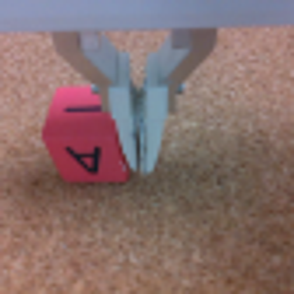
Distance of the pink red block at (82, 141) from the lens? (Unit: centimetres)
15.7
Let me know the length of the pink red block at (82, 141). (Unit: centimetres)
4.6
